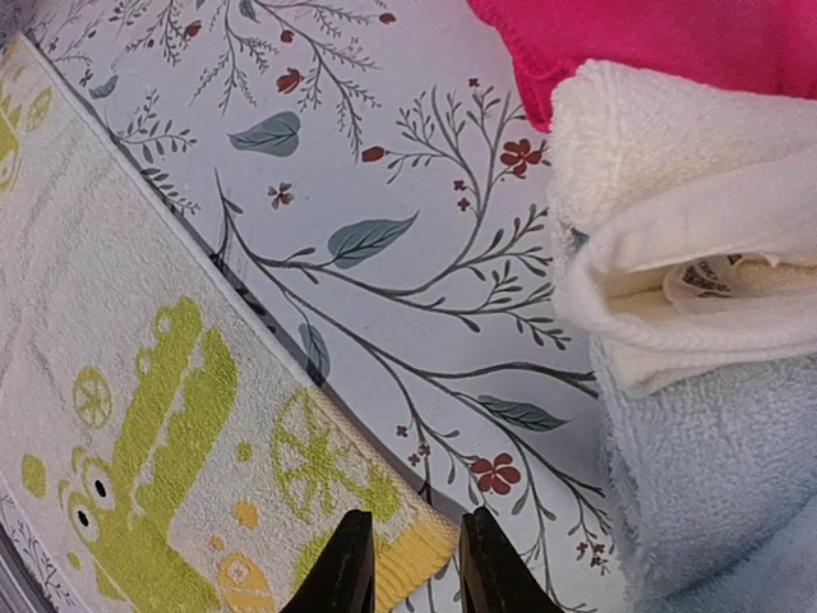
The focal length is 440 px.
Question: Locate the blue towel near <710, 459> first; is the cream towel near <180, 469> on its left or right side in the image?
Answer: left

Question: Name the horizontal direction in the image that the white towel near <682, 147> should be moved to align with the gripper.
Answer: left

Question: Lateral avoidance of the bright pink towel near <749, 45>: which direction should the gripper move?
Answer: left

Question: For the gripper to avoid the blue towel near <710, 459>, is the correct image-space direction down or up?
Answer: down

